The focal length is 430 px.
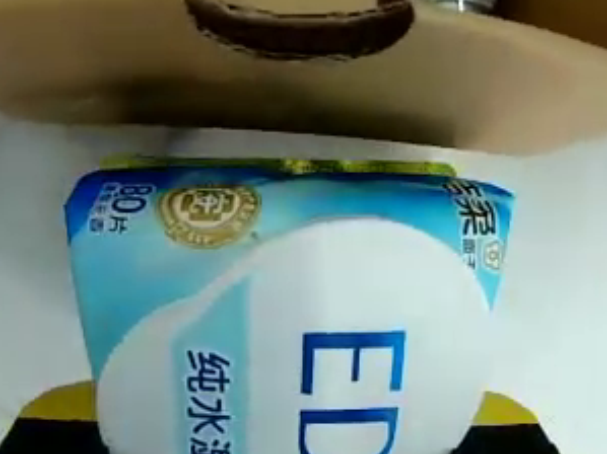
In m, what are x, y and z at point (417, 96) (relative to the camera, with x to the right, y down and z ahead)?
(0.023, -0.026, 0.081)

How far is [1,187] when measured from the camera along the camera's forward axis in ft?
0.417

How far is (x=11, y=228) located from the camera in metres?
0.128

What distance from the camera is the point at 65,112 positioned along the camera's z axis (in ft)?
0.346

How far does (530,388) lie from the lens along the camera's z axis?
15.5 cm

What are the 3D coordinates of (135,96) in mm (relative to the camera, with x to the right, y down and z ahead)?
(-39, -30, 91)

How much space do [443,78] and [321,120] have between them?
0.048 m

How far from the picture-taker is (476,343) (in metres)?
0.069

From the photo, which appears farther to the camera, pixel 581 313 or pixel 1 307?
pixel 581 313

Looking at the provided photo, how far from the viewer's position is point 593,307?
6.18 inches

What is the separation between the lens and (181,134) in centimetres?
13.3

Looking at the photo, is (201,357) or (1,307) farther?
(1,307)

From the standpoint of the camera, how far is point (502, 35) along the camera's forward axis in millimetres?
49

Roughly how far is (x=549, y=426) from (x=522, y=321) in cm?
6.1

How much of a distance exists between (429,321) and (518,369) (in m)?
0.118

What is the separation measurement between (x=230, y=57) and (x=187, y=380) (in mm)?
53

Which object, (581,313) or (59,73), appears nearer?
(59,73)
